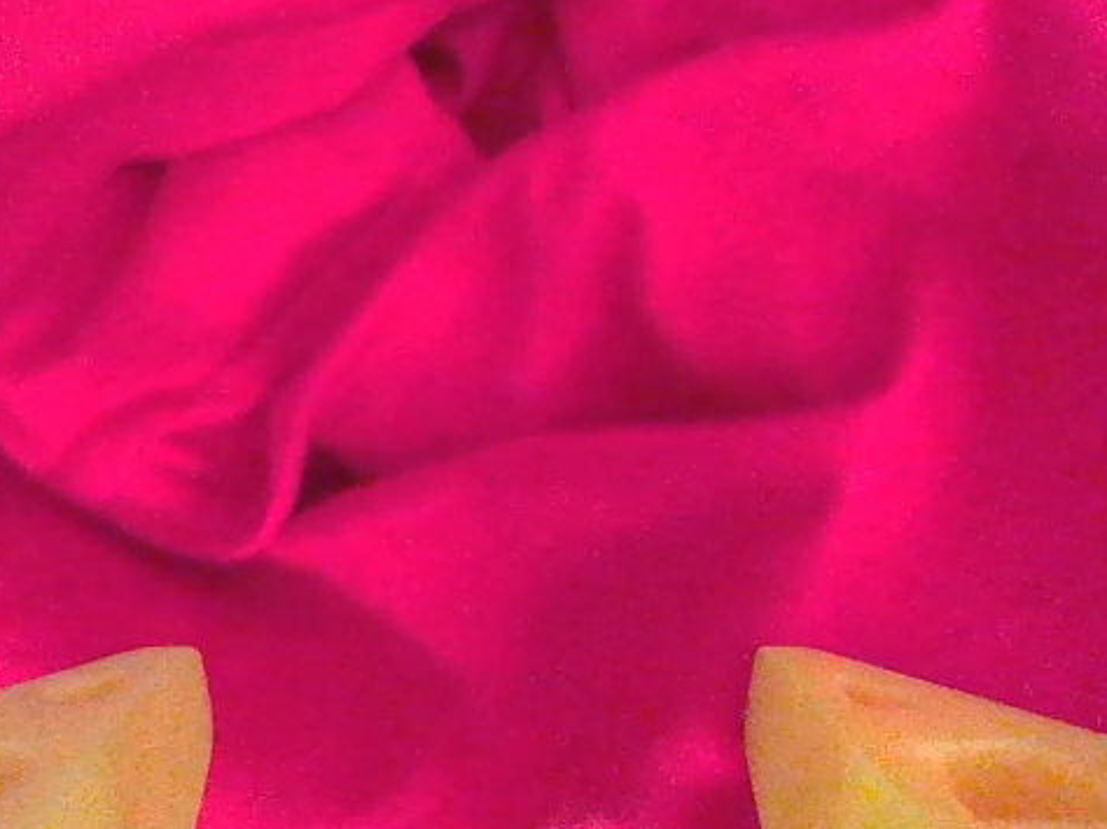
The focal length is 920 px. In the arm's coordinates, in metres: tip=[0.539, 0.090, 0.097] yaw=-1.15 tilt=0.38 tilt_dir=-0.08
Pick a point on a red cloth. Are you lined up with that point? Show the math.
Red cloth: pixel (477, 265)
Where the gripper would land: (440, 604)
Gap right in the image: about 0.005 m
Gap up in the image: about 0.044 m
Image right, in the arm's axes = (cos(yaw), sin(yaw)) = (cos(-1.15), sin(-1.15)) = (0.408, -0.913)
Image up, in the arm's axes = (-sin(yaw), cos(yaw)) = (0.913, 0.408)
Move = gap right * image right + gap up * image up = 0.005 * (0.408, -0.913) + 0.044 * (0.913, 0.408) = (0.042, 0.013) m
Goal = tip + move = (0.539, 0.090) + (0.042, 0.013) = (0.581, 0.103) m
Length of the move = sqrt(0.042^2 + 0.013^2) = 0.044 m
Lined up (within 0.02 m)? 0.044 >= 0.02, so no
